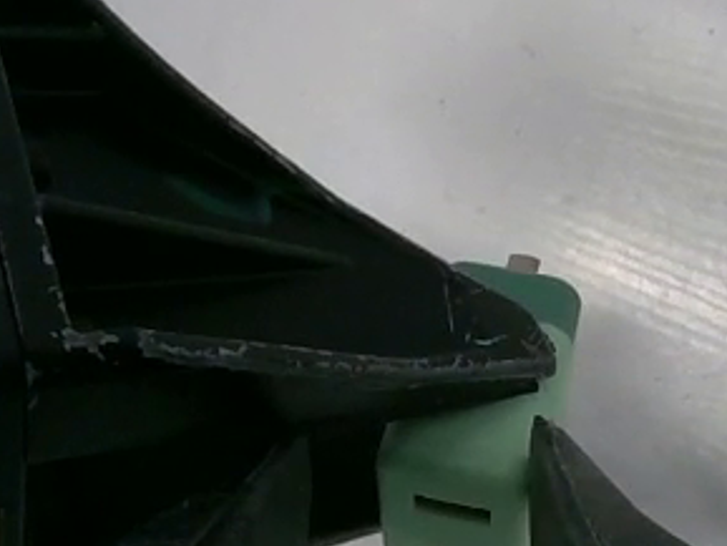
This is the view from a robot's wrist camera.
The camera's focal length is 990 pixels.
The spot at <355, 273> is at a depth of 6.0 inches.
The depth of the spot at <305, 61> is 15.4 inches.
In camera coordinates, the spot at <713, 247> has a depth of 10.6 inches.
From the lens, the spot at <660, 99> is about 11.6 inches away.
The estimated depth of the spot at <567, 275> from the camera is 11.6 inches.
